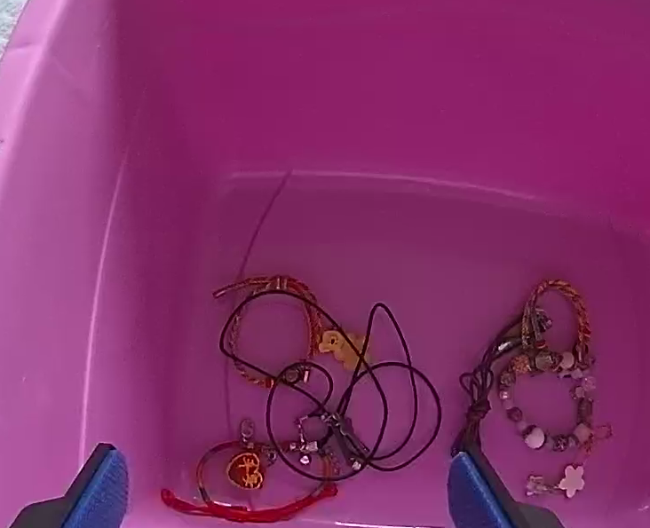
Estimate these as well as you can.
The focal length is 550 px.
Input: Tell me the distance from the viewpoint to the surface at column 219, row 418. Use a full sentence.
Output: The surface at column 219, row 418 has a depth from the camera of 27.4 cm.
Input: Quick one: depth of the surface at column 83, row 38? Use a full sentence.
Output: In this image, the depth of the surface at column 83, row 38 is roughly 14.2 cm.
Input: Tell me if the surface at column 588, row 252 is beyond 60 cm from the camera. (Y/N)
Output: N
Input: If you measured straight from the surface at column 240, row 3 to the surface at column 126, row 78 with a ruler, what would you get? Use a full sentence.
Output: The estimated distance from the surface at column 126, row 78 to the surface at column 240, row 3 is 5.2 cm.
